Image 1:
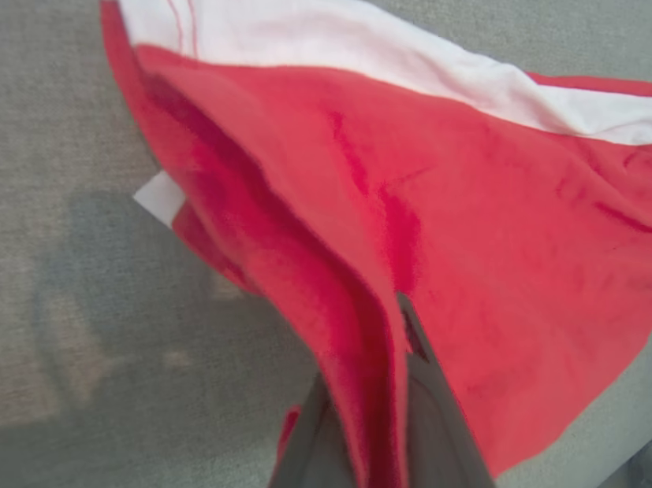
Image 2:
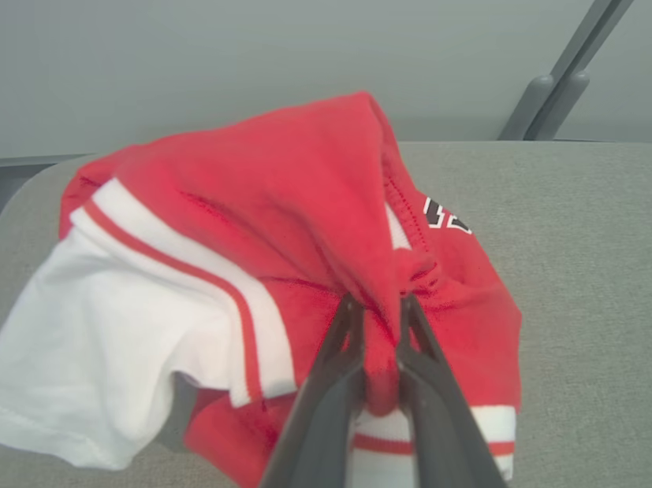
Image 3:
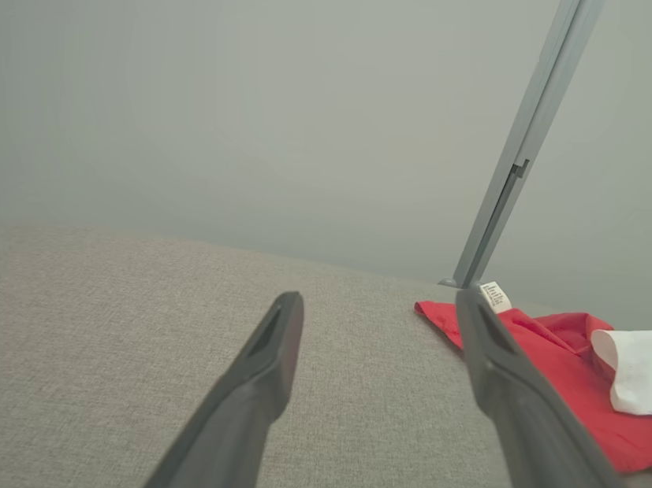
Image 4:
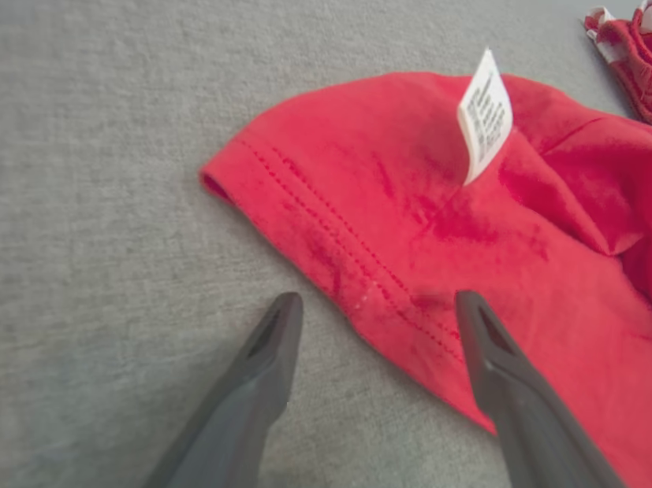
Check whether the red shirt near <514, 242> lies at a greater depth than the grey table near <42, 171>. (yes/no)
yes

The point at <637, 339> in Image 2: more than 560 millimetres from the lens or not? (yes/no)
no

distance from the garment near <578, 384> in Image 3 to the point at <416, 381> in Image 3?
~128 millimetres

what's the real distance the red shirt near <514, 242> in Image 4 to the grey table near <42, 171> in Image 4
My estimate is 130 millimetres.

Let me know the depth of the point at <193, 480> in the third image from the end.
The camera is 231 millimetres from the point at <193, 480> in the third image from the end.

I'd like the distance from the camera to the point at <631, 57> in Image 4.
That's 263 millimetres.

